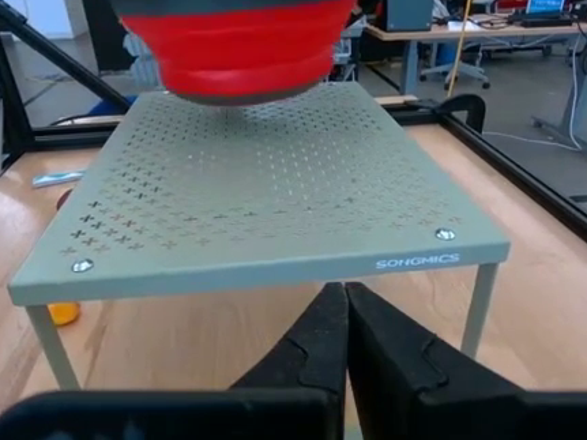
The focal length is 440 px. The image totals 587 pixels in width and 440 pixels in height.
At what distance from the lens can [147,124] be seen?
35.7 cm

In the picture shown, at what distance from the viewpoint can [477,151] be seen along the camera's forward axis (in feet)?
2.224

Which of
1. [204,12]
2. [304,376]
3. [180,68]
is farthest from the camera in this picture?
[180,68]

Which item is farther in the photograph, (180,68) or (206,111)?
(206,111)

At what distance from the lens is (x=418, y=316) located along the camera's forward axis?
0.382 metres

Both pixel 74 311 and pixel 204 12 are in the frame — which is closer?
pixel 204 12

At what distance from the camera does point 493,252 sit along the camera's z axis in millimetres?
206

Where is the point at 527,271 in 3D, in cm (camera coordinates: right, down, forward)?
(23.1, 5.1, 42.6)

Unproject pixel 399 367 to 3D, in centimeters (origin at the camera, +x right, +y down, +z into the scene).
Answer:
(1.6, 2.1, 6.4)

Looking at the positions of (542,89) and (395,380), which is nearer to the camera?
(395,380)

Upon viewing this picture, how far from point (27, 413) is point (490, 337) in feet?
1.246

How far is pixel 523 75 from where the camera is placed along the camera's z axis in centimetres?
437.3

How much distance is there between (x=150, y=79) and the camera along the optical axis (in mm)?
2682

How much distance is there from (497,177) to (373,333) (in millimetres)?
597

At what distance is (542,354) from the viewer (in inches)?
13.29

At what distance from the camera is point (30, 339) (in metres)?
0.369

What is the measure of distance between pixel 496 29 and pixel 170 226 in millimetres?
2493

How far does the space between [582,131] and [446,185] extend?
3.477 meters

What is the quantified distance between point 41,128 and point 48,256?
0.682 meters

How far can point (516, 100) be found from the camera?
372.2 centimetres

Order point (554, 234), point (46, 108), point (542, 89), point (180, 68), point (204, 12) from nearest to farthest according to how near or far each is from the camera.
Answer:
point (204, 12)
point (180, 68)
point (554, 234)
point (46, 108)
point (542, 89)

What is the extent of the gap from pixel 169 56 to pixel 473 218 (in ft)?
0.694

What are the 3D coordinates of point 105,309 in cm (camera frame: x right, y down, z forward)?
(-17.2, 8.2, 40.1)
